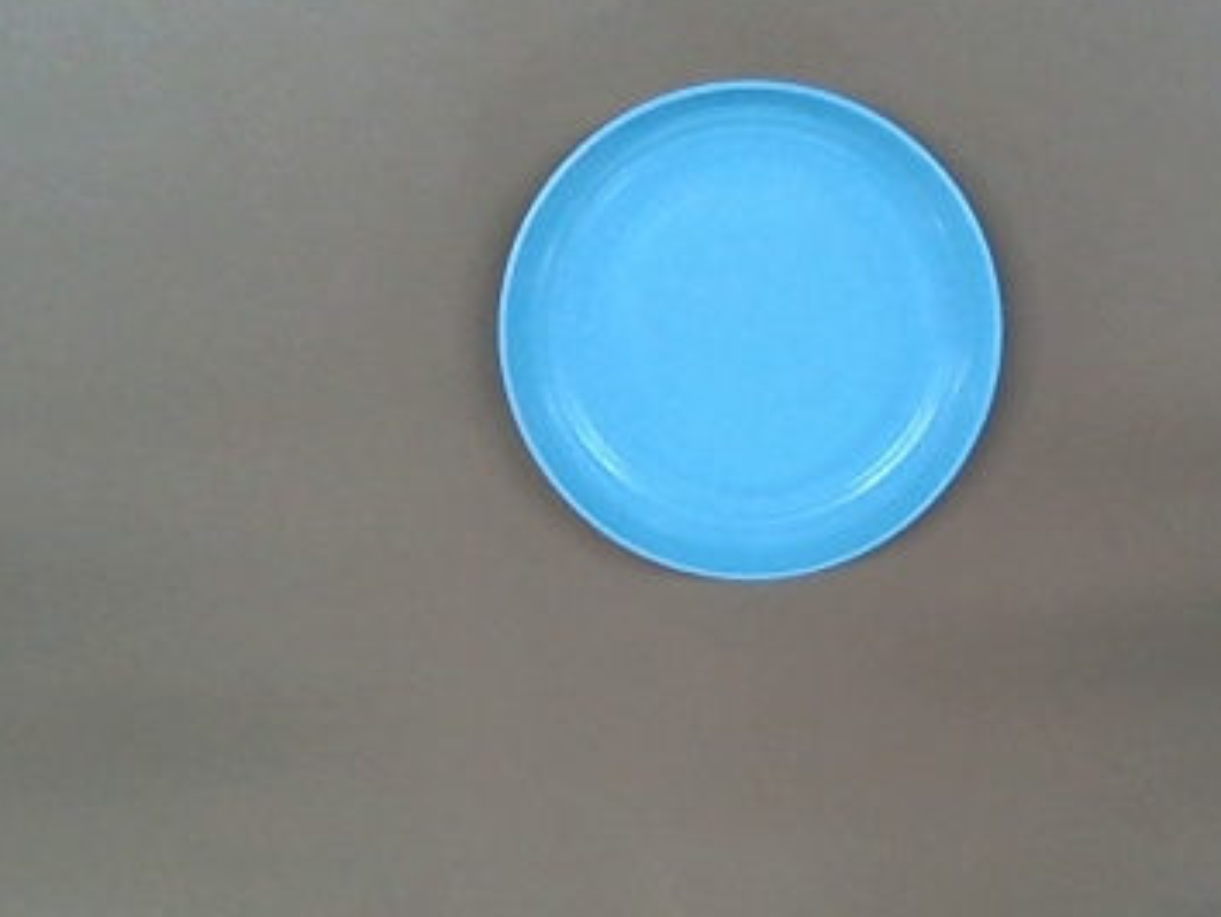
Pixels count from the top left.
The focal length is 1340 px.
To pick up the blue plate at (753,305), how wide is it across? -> That'd be about 19.9 centimetres.
